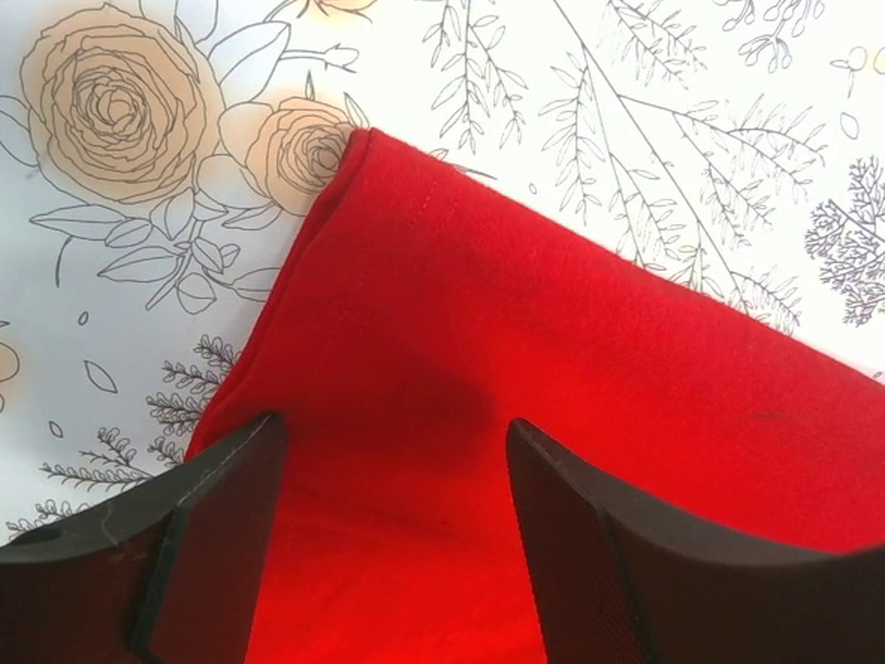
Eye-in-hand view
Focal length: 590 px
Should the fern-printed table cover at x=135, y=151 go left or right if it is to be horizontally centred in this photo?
right
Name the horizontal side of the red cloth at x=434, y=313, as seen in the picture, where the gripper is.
left
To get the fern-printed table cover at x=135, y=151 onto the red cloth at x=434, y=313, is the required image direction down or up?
down
